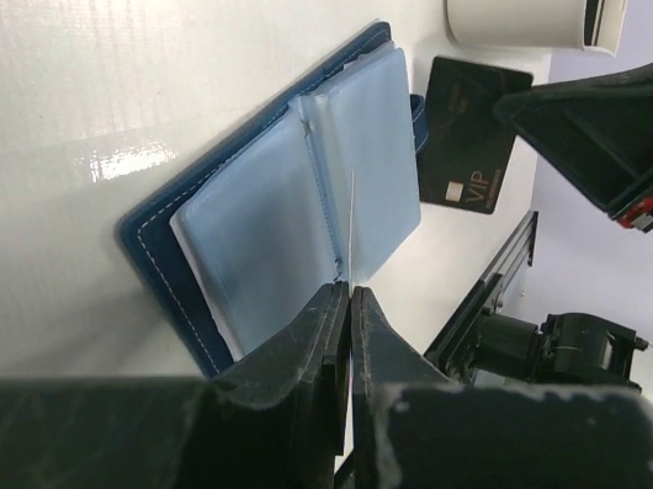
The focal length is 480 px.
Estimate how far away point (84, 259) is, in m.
0.123
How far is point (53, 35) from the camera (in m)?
0.105
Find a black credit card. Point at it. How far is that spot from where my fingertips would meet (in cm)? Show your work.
Where the fingertips would meet: at (346, 289), depth ~ 15.0 cm
Black credit card: at (462, 163), depth ~ 28.5 cm
Forward = object depth - fingertip depth = 28.5 - 15.0 = 13.5 cm
Right of the fingertips ~ 6.5 cm
Down from the fingertips ~ -6.0 cm
Straight-line distance = sqrt(forward**2 + right**2 + down**2) = sqrt(13.5**2 + 6.5**2 + (-6.0)**2) = 16.1 cm
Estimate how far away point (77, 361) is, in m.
0.127
